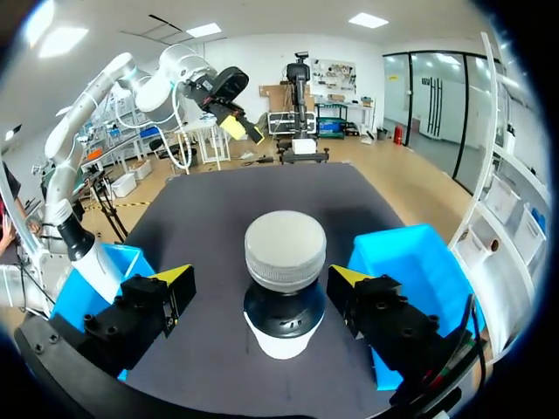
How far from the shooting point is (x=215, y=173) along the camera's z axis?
2.074ft

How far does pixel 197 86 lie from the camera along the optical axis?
12.18 inches

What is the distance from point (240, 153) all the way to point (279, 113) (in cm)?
119.5

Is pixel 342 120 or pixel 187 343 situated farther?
pixel 342 120

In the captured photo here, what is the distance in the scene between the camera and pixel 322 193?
0.48 meters

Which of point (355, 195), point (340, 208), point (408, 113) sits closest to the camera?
point (340, 208)

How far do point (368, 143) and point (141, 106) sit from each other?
4012 millimetres

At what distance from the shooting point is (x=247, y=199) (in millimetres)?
481

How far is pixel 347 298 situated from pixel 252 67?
180.17 inches

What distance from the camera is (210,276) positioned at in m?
0.29

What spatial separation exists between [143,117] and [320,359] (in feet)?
16.30

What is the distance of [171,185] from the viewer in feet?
1.92

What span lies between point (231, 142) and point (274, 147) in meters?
1.06

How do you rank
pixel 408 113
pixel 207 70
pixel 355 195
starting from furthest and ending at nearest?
pixel 408 113
pixel 355 195
pixel 207 70

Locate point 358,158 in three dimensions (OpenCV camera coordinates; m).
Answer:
(1.466, -0.757, 2.731)

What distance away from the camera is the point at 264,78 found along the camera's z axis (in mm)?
3514

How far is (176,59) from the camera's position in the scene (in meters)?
0.30

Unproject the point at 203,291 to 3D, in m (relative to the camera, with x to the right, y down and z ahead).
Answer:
(-0.107, 0.142, 0.264)

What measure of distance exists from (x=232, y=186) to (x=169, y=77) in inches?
14.41

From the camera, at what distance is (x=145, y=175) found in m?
2.71

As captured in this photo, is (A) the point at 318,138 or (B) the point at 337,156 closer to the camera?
(B) the point at 337,156

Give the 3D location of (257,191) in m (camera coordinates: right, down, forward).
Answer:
(-0.034, -0.035, 0.510)
